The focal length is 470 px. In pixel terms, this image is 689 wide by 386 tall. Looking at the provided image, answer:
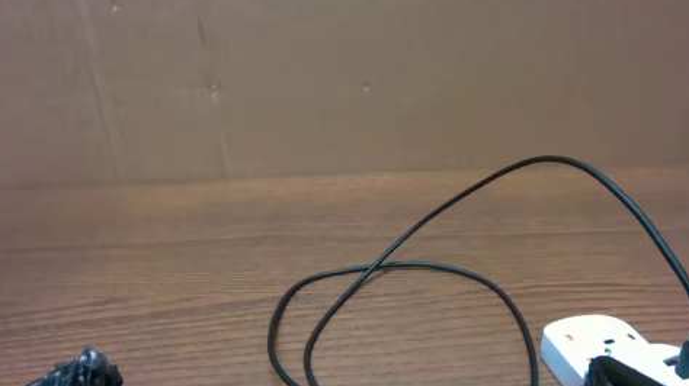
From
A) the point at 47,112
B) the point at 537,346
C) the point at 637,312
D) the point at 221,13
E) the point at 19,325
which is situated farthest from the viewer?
the point at 47,112

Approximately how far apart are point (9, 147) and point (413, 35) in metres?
0.550

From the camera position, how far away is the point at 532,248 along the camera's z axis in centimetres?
46.0

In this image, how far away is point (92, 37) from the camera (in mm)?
579

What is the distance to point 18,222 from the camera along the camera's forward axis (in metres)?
0.561

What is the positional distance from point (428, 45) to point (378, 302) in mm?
334

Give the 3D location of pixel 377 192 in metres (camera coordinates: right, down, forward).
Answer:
(0.041, -0.001, 0.585)

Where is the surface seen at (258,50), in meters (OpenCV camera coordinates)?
(-0.105, -0.174, 0.583)

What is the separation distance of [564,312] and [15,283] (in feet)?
1.633

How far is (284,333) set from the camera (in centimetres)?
37.1

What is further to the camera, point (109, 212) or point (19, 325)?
point (109, 212)

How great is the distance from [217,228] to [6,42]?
1.161ft

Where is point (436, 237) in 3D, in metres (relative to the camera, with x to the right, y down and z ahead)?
(0.097, 0.046, 0.488)

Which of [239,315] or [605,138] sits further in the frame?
[605,138]

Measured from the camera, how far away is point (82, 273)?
459mm

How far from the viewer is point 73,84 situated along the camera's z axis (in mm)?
602

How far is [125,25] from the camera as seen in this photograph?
1.880ft

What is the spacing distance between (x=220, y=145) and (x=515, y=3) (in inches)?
16.06

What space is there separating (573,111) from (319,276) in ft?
1.337

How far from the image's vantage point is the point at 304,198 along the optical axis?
582 mm

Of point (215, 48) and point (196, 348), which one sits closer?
point (196, 348)

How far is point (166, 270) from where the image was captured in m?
0.457

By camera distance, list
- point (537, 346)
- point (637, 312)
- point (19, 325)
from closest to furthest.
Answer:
1. point (537, 346)
2. point (637, 312)
3. point (19, 325)
